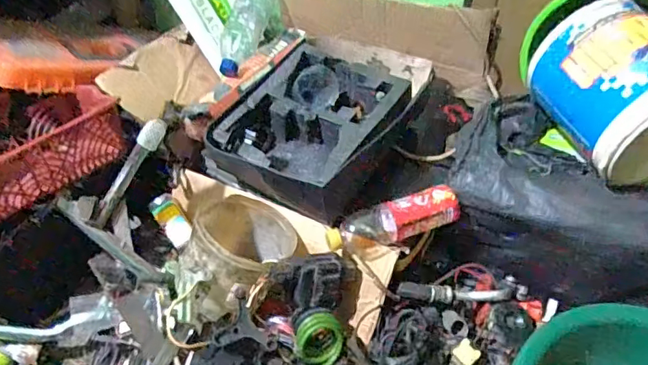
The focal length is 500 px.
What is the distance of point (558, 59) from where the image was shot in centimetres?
67.3

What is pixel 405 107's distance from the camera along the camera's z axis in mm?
765

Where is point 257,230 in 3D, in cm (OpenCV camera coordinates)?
(-10.6, 7.5, 79.2)

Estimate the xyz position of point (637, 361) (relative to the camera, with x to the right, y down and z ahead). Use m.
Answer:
(0.411, 0.234, 0.657)

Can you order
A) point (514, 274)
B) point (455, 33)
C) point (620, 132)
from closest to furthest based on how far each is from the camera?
point (620, 132), point (514, 274), point (455, 33)

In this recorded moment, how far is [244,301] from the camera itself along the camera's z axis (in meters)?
0.67

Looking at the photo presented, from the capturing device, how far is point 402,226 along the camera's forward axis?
2.253 feet

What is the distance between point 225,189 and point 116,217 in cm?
16.9

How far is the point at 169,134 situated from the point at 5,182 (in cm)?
25.2

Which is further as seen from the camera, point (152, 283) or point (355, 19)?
point (355, 19)

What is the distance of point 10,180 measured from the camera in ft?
2.25

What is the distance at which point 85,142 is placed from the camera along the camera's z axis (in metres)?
0.74

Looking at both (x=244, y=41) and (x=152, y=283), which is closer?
(x=152, y=283)

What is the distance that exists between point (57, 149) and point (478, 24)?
688mm

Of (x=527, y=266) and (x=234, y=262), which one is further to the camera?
(x=527, y=266)

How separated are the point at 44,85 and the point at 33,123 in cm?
9.9

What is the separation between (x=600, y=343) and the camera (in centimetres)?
66.0

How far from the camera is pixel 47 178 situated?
723 millimetres

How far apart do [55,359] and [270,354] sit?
1.179 feet

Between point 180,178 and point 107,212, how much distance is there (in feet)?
0.43

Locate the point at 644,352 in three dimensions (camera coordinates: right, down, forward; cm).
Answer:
(41.8, 22.2, 65.4)

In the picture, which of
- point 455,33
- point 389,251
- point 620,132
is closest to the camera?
point 620,132

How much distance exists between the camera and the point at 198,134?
2.730 ft
